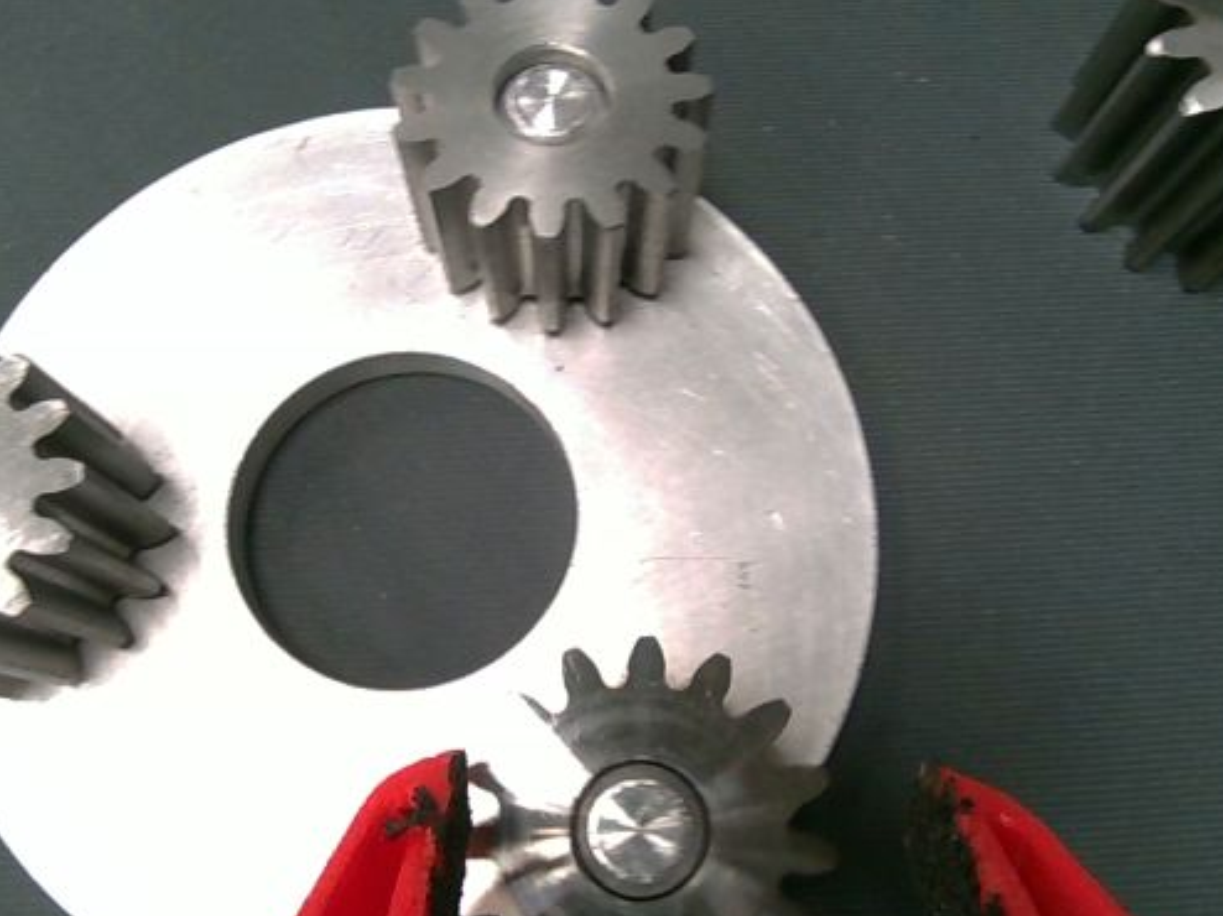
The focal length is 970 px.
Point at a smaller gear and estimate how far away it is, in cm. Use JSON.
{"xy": [647, 865], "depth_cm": 9.4}
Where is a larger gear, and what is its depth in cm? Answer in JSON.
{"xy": [1219, 115], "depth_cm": 13.5}
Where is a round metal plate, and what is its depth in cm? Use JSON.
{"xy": [174, 795], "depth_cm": 13.1}
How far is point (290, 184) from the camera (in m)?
0.150
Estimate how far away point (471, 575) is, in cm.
14.5
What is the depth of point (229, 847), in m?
0.130
